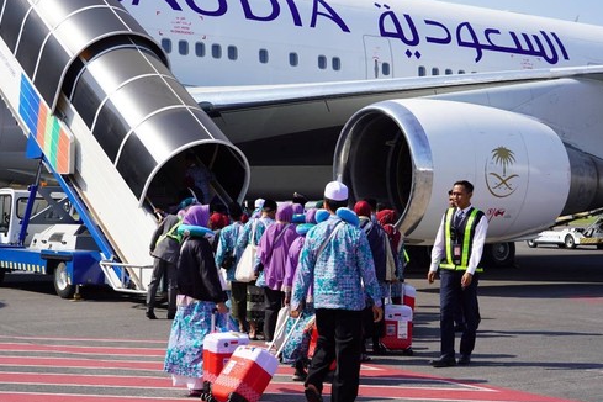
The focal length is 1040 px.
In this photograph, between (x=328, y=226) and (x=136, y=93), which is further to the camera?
(x=136, y=93)

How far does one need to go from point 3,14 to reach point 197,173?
3355 millimetres

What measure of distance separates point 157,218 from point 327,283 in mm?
5025

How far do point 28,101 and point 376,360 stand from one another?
20.2 feet

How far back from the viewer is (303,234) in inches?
324

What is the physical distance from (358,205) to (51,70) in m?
5.11

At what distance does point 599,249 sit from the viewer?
32236mm

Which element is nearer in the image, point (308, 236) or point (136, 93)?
point (308, 236)

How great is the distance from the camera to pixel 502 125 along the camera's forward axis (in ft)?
45.0

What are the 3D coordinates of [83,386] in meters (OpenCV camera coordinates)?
(-1.44, 1.22, 6.84)

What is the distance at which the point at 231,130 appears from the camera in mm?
15154

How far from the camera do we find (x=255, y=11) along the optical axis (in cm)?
1623

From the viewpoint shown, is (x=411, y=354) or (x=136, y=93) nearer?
(x=411, y=354)

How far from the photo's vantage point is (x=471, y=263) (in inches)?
320

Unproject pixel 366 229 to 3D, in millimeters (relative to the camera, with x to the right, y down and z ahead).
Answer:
(547, 242, 8675)

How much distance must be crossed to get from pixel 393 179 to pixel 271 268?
19.9 ft

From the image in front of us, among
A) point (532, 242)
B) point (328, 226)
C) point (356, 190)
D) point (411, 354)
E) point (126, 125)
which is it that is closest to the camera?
point (328, 226)

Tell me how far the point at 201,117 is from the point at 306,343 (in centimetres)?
430

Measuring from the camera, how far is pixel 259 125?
15163 millimetres

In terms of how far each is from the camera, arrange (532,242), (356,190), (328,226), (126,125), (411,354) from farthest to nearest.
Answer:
(532,242) → (356,190) → (126,125) → (411,354) → (328,226)

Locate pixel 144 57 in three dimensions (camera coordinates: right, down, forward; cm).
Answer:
(-181, -166, 1195)

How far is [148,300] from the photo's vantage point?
10.8 meters

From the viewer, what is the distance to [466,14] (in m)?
19.5
